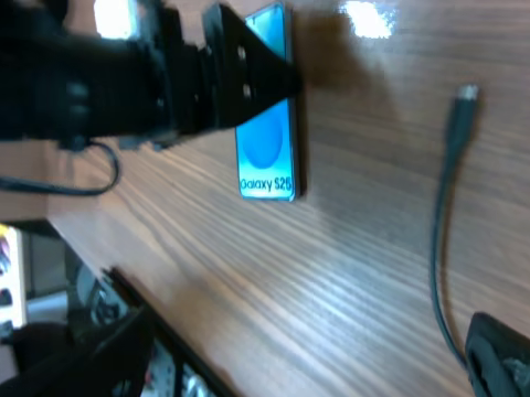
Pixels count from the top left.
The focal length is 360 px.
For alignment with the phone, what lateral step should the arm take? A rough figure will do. Probably 0.04 m left.
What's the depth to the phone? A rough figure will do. That's 0.28 m.
